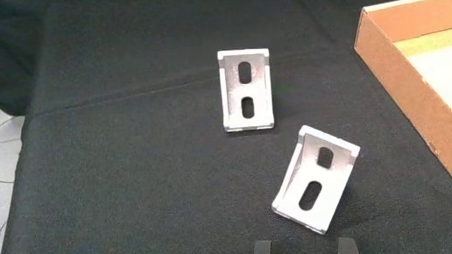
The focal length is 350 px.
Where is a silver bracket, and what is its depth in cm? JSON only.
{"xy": [239, 105], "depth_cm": 25.3}
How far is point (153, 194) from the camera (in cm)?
21.6
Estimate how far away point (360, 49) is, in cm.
29.5
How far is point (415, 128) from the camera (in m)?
0.253
